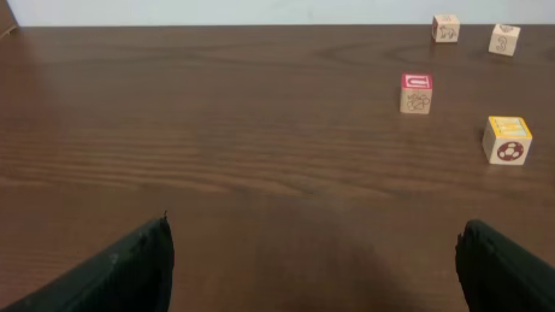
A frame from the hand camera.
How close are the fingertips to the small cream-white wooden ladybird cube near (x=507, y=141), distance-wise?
around 11.0 inches
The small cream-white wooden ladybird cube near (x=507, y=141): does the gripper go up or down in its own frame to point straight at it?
down
